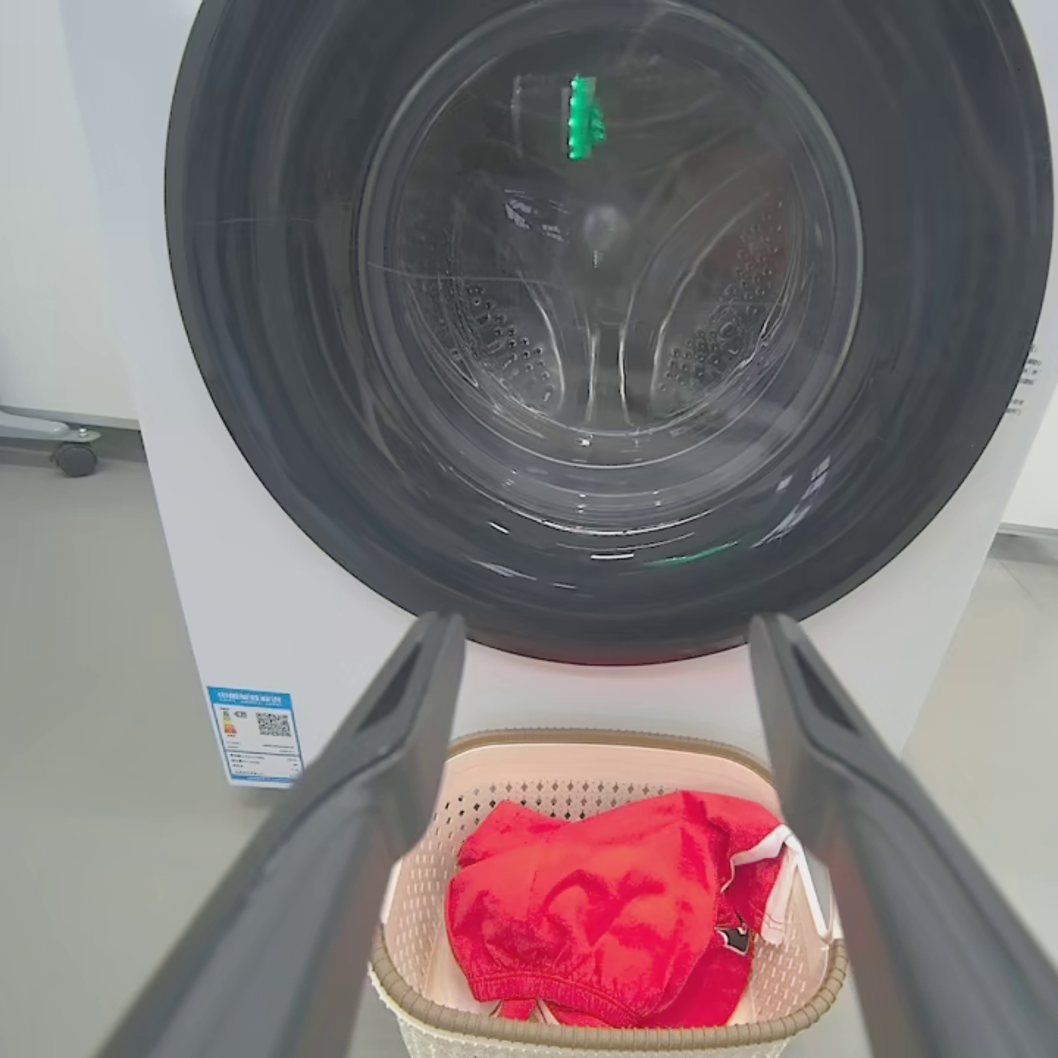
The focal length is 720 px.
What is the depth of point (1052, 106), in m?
0.367
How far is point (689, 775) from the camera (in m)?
0.562
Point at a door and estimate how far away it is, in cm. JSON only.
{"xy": [606, 294], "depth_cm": 44.7}
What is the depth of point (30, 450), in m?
1.137
